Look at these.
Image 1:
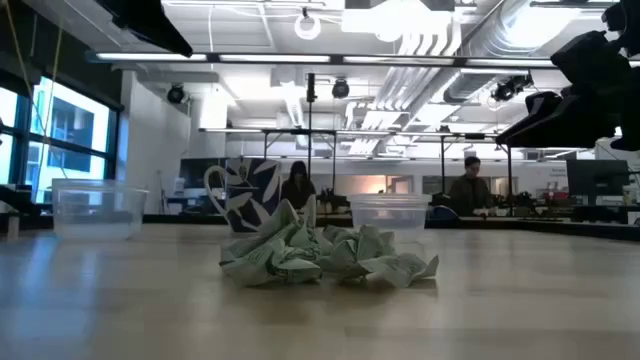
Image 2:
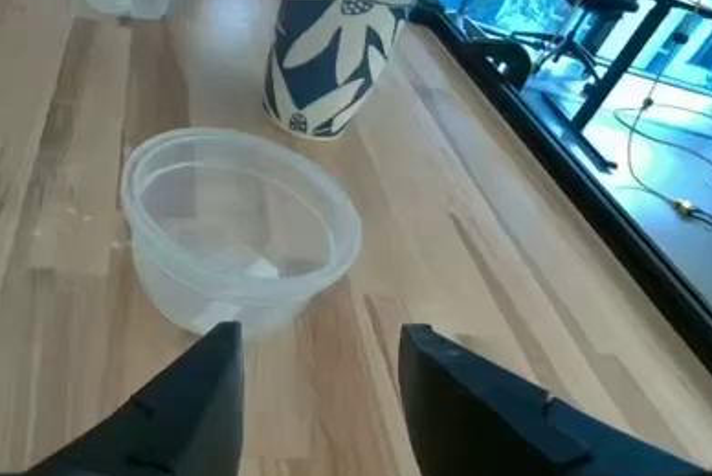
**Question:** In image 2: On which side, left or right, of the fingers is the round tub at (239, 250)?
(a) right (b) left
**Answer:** (b) left

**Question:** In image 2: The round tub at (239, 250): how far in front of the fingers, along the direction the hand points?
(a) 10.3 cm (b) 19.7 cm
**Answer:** (b) 19.7 cm

